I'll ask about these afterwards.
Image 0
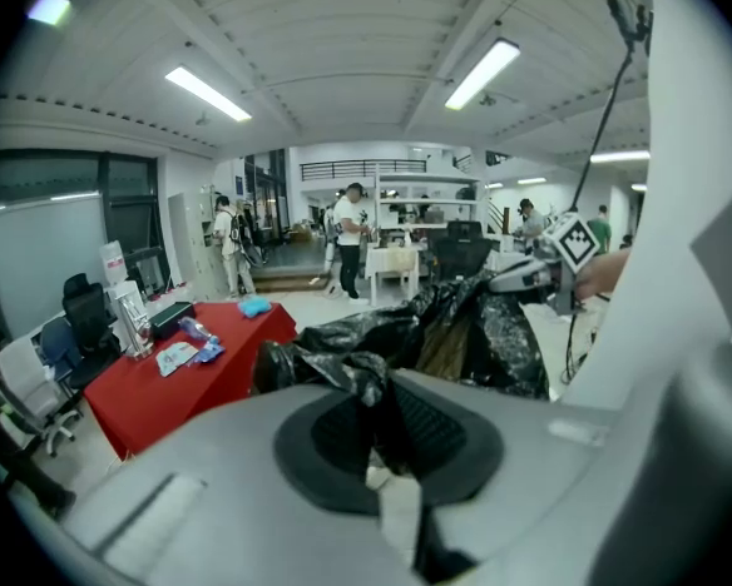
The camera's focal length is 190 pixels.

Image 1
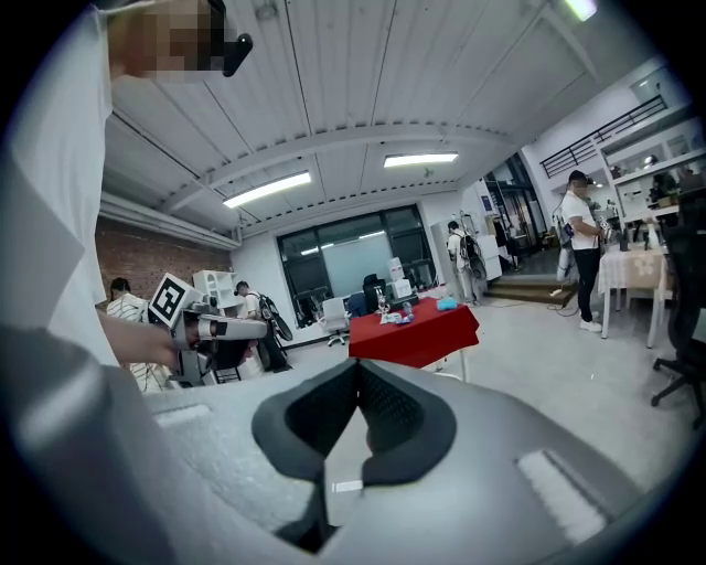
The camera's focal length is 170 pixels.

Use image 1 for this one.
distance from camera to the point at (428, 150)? The distance from the camera to the point at (428, 150) comes out to 2.32 meters.
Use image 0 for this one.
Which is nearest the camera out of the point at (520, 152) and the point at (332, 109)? Comparing how far the point at (520, 152) and the point at (332, 109) are from the camera, the nearer is the point at (332, 109).
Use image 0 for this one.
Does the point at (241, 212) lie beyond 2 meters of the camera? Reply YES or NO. YES
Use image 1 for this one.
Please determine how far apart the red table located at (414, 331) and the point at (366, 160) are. The direct distance between the red table located at (414, 331) and the point at (366, 160) works out to 2.66 meters.
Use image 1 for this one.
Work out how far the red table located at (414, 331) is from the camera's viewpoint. The depth of the red table located at (414, 331) is 0.98 meters.
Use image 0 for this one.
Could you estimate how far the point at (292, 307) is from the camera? The point at (292, 307) has a depth from the camera of 2.68 meters.
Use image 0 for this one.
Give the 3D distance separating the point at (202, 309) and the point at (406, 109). The point at (202, 309) and the point at (406, 109) are 3.69 meters apart.
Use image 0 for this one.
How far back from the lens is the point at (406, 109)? The scene depth at the point at (406, 109) is 2.23 meters.
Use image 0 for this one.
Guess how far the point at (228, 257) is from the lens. The distance between the lens and the point at (228, 257) is 2.64 meters.
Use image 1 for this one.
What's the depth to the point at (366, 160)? The estimated depth of the point at (366, 160) from the camera is 2.39 meters.
